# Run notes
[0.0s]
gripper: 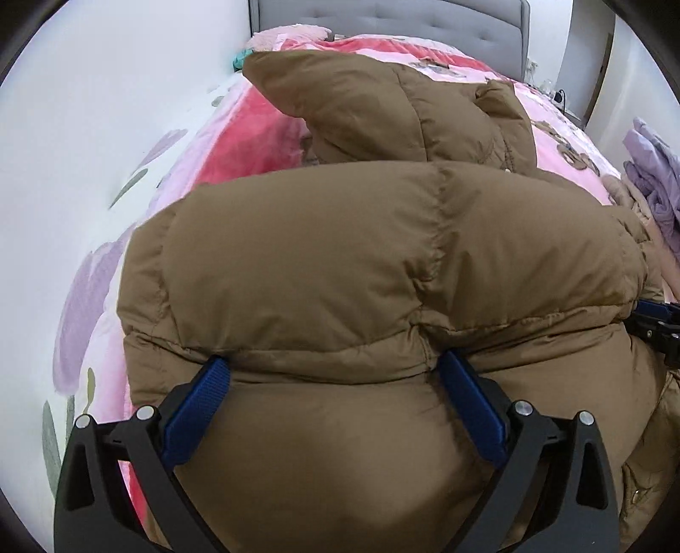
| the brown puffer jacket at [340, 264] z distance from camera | 0.094 m |
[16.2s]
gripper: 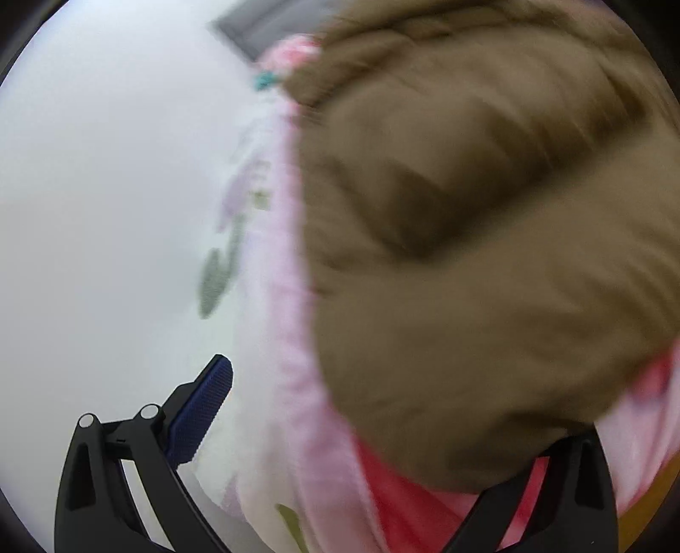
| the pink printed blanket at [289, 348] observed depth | 0.175 m |
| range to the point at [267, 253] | 0.226 m |
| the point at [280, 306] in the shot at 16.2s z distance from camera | 0.191 m |
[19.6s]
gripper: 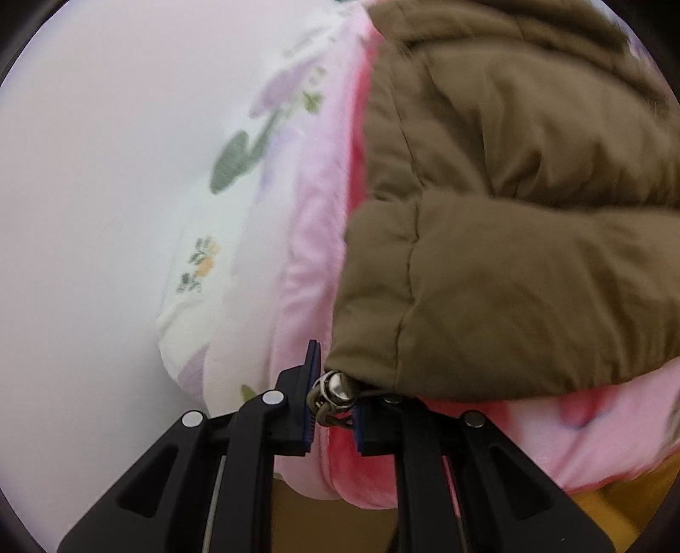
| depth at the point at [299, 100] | 0.279 m |
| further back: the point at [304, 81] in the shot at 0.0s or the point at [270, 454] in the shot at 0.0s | the point at [304, 81] in the shot at 0.0s |
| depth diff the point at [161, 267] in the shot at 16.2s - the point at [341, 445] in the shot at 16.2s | 0.214 m |
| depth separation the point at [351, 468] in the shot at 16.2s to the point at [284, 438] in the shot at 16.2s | 0.033 m |
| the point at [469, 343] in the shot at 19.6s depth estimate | 0.061 m |
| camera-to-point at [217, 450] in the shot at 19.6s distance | 0.061 m |
